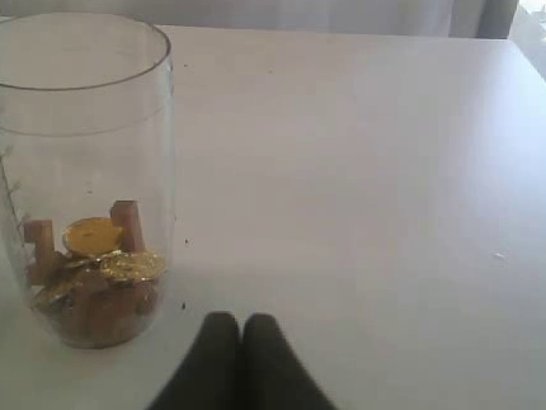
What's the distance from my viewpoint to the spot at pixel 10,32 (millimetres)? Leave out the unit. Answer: 277
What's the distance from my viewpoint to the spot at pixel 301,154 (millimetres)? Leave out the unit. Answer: 512
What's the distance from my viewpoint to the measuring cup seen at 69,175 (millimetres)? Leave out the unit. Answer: 256
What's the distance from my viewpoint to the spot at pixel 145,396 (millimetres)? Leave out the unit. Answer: 308
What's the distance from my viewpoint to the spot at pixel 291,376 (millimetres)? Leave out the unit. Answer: 92
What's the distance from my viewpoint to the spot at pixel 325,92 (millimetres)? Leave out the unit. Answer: 611
